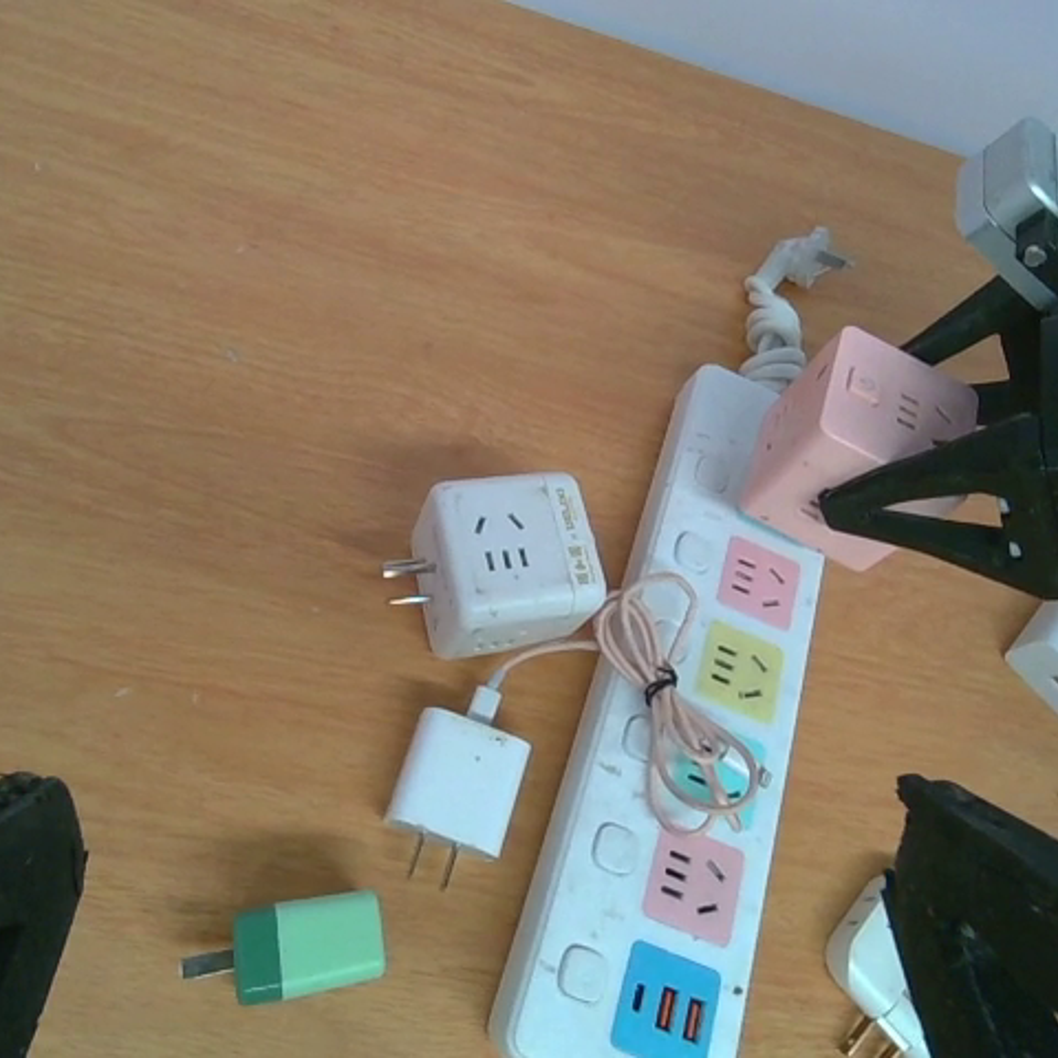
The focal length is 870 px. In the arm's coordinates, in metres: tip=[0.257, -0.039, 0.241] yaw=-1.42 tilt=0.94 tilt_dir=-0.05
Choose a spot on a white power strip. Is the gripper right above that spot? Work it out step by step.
White power strip: pixel (640, 924)
Going straight down, the gripper lands at: (317, 905)
Gap right in the image: about 0.111 m
Gap up in the image: about -0.003 m
Image right, in the arm's axes = (cos(yaw), sin(yaw)) = (cos(-1.42), sin(-1.42)) = (0.150, -0.989)
Image up, in the arm's axes = (-sin(yaw), cos(yaw)) = (0.989, 0.150)
Move = gap right * image right + gap up * image up = 0.111 * (0.150, -0.989) + (-0.003) * (0.989, 0.150) = (0.014, -0.110) m
New position = tip + move = (0.257, -0.039) + (0.014, -0.110) = (0.271, -0.149) m
Length of the move = sqrt(0.014^2 + (-0.110)^2) = 0.111 m
Lined up (within 0.02 m)? 0.111 >= 0.02, so no
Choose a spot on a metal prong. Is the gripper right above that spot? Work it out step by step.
Metal prong: pixel (208, 964)
Going straight down, the gripper lands at: (317, 905)
Gap right in the image: about -0.031 m
Gap up in the image: about -0.017 m
Image right, in the arm's axes = (cos(yaw), sin(yaw)) = (cos(-1.42), sin(-1.42)) = (0.150, -0.989)
Image up, in the arm's axes = (-sin(yaw), cos(yaw)) = (0.989, 0.150)
Move = gap right * image right + gap up * image up = -0.031 * (0.150, -0.989) + (-0.017) * (0.989, 0.150) = (-0.021, 0.028) m
New position = tip + move = (0.257, -0.039) + (-0.021, 0.028) = (0.236, -0.011) m
Length of the move = sqrt((-0.021)^2 + 0.028^2) = 0.035 m
Lined up (within 0.02 m)? 0.035 >= 0.02, so no
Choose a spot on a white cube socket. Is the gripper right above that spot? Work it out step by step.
White cube socket: pixel (508, 571)
Going straight down, the gripper lands at: (317, 905)
Gap right in the image: about 0.055 m
Gap up in the image: about 0.110 m
Image right, in the arm's axes = (cos(yaw), sin(yaw)) = (cos(-1.42), sin(-1.42)) = (0.150, -0.989)
Image up, in the arm's axes = (-sin(yaw), cos(yaw)) = (0.989, 0.150)
Move = gap right * image right + gap up * image up = 0.055 * (0.150, -0.989) + 0.110 * (0.989, 0.150) = (0.117, -0.038) m
New position = tip + move = (0.257, -0.039) + (0.117, -0.038) = (0.374, -0.077) m
Length of the move = sqrt(0.117^2 + (-0.038)^2) = 0.123 m
Lined up (within 0.02 m)? 0.123 >= 0.02, so no
